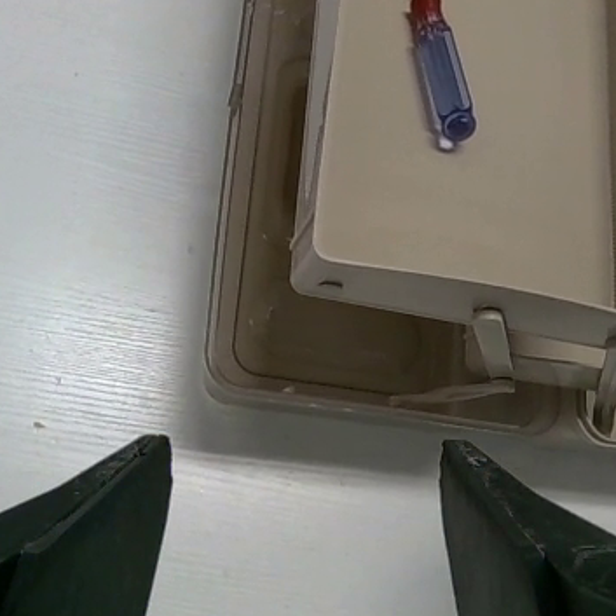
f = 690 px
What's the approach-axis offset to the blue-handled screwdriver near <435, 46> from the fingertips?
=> About 23.0 centimeters.
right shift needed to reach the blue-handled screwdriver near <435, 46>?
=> yes
